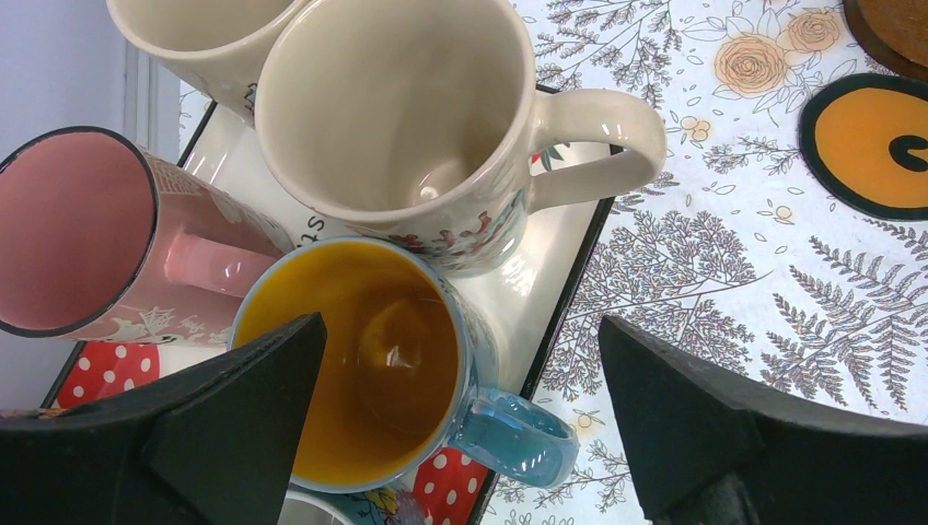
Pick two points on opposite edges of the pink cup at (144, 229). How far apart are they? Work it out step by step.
Real size ≈ 8.0 cm
Endpoints: (140, 342), (148, 154)
Size in pixels = sqrt((148 - 140)^2 + (342 - 154)^2) = 188 px
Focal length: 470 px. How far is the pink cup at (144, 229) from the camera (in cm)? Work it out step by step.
Depth = focal length * real size / size in pixels = 470 * 8.0 / 188 = 20.0 cm
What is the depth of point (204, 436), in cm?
8.2
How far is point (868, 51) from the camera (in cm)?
26.6
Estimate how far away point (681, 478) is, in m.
0.093
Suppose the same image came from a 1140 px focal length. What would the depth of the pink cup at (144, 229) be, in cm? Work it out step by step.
Depth = focal length * real size / size in pixels = 1140 * 8.0 / 188 = 48.5 cm
